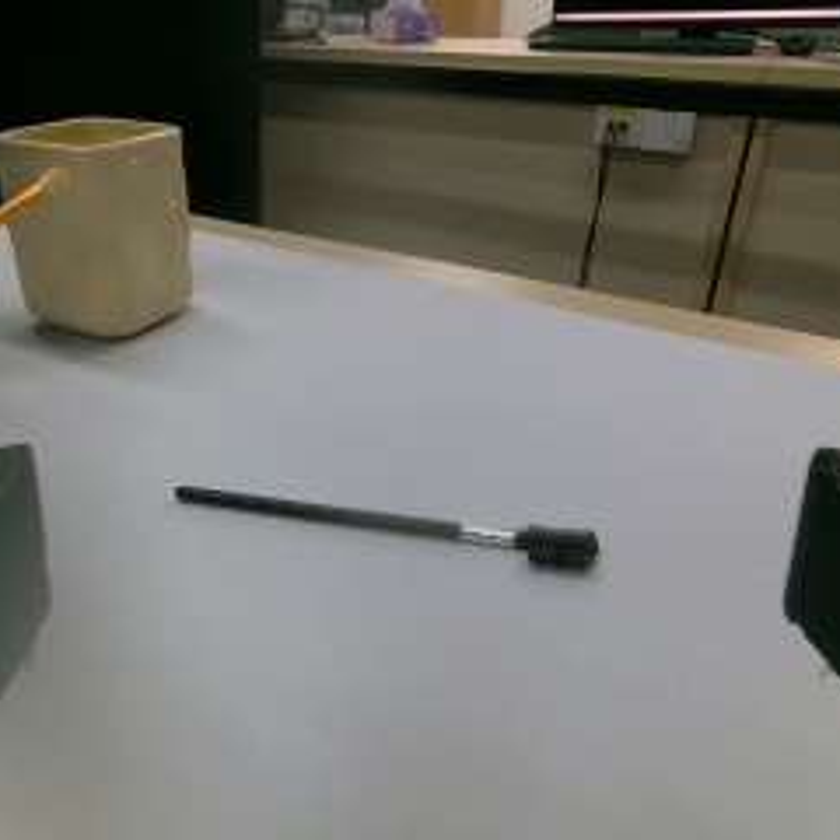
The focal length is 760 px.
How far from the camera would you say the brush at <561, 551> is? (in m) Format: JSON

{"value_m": 0.272}

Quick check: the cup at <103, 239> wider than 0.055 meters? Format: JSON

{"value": true}

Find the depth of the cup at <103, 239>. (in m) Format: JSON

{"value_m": 0.407}

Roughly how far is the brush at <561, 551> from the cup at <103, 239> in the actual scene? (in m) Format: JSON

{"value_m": 0.286}

